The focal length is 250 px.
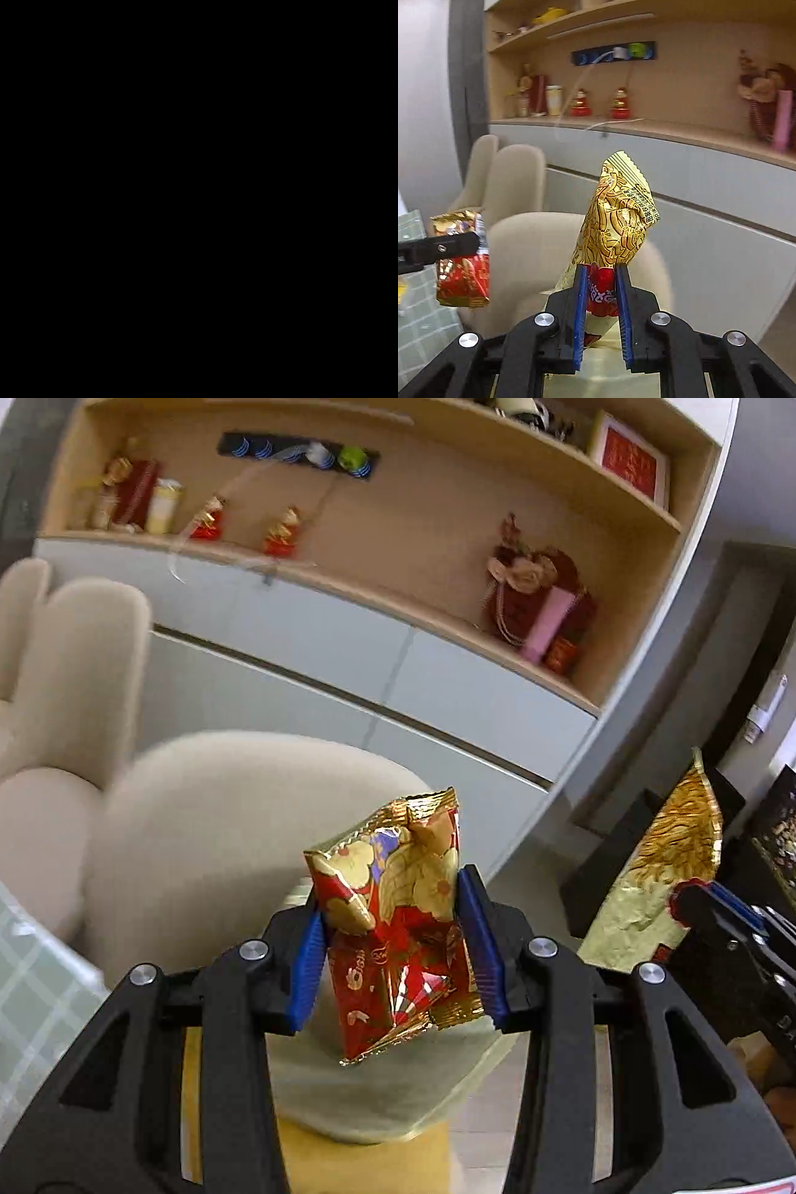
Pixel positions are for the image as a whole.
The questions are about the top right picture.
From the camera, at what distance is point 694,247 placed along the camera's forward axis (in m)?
0.758

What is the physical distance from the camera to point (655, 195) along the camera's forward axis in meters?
0.807

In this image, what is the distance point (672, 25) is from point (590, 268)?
1.058 m

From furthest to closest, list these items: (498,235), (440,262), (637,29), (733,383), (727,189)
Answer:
(637,29) → (727,189) → (498,235) → (440,262) → (733,383)

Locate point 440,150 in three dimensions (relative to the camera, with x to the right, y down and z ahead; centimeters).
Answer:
(-145.7, -46.0, 194.6)

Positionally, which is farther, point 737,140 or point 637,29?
point 637,29

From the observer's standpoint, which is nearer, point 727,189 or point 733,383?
point 733,383

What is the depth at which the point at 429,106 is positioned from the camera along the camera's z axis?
5.697 feet

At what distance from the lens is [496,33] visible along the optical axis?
120.4 cm

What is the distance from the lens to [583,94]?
117.1 centimetres

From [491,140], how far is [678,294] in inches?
48.38

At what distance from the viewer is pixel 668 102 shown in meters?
0.948

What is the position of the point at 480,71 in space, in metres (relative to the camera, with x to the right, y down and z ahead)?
(-0.768, -0.849, 1.356)

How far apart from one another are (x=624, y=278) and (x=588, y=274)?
20 mm

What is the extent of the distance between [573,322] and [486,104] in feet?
5.269

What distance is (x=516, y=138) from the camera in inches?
49.33

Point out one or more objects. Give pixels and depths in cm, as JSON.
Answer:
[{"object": "gold wrapper", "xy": [618, 217], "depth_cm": 11.8}, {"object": "green checked table", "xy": [411, 325], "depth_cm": 30.0}]

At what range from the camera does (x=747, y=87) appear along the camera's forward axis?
2.200 ft
